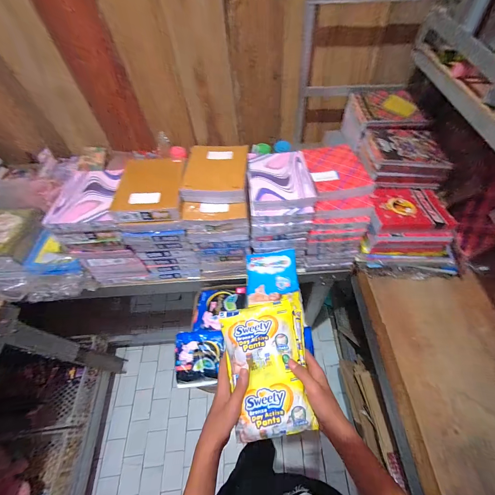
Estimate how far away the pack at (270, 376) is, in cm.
42.3
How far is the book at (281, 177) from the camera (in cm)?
65.3
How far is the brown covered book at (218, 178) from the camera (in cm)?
66.5
